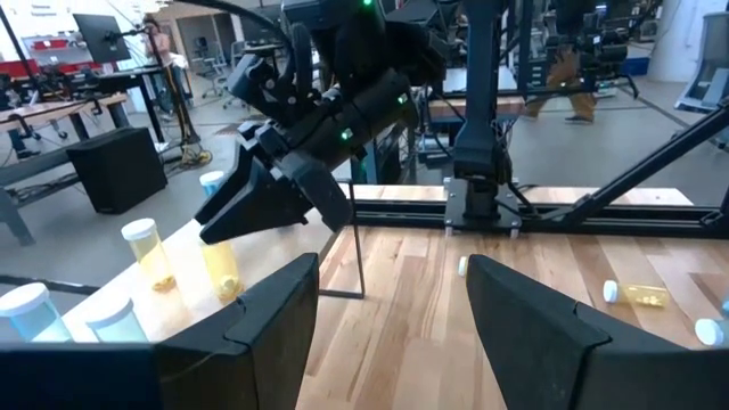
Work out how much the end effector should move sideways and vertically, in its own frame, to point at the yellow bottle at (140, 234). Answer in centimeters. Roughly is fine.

21 cm to the left, then 7 cm down

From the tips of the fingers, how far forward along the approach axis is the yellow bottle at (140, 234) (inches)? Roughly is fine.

8 in

